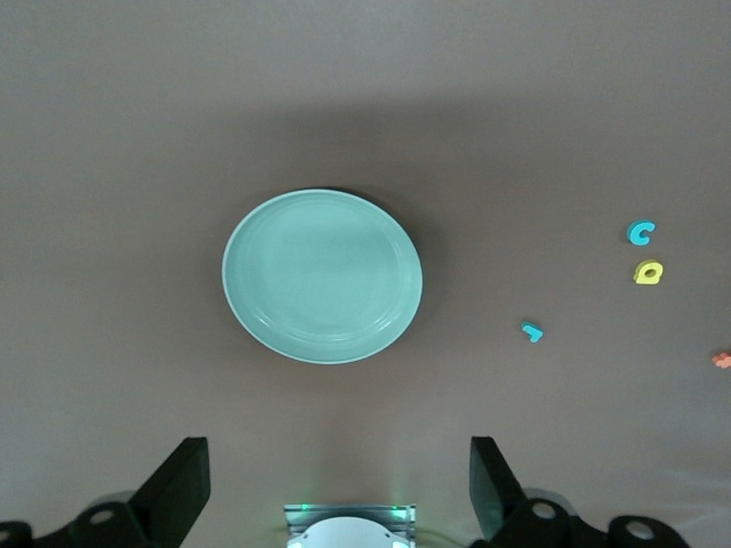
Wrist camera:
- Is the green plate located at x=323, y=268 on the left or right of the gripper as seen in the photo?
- Left!
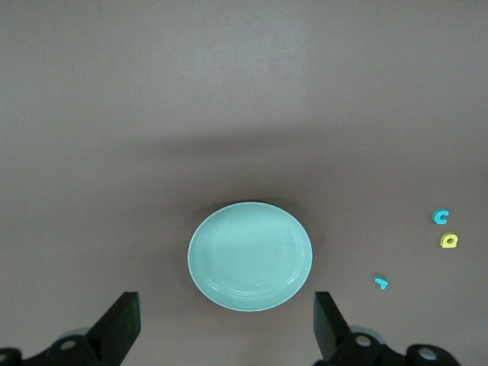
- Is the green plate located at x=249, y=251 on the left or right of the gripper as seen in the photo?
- Right!
